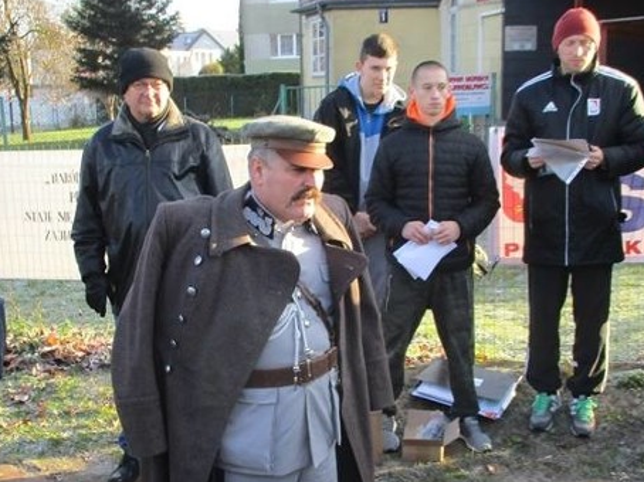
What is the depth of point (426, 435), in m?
5.250
